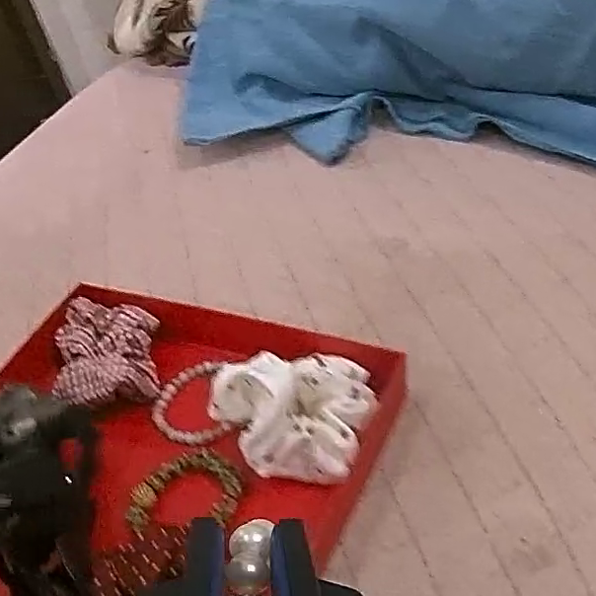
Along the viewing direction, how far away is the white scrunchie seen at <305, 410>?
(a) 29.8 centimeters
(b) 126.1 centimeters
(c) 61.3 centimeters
a
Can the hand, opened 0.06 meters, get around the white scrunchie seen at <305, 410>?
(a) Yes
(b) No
b
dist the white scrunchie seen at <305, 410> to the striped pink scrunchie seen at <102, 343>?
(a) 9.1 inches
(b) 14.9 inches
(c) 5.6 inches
c
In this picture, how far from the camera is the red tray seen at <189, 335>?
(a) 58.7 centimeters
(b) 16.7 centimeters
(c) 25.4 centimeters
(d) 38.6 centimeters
d
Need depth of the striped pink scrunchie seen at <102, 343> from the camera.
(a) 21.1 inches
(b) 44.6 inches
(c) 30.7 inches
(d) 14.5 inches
d
